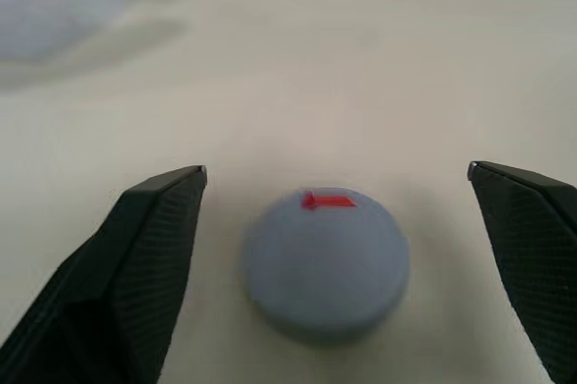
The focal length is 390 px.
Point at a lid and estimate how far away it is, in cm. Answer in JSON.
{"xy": [327, 263], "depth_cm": 10.8}
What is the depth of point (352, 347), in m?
0.10
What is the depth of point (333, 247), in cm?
11.1
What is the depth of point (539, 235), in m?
0.07
